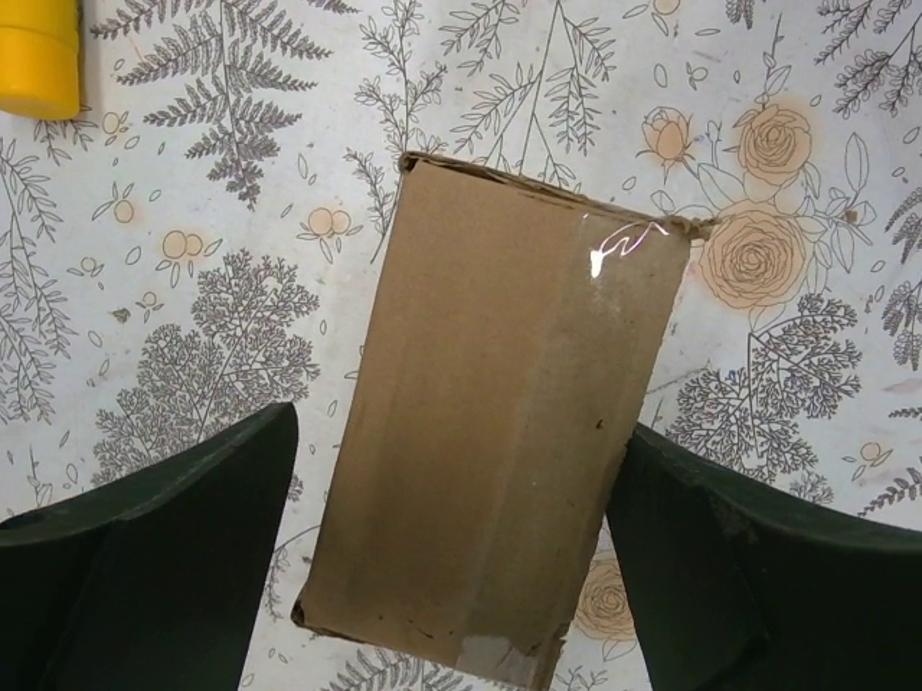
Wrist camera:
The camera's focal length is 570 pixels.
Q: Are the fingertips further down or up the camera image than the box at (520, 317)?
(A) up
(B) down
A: B
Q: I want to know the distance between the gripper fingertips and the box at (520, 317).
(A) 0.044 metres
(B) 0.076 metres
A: A
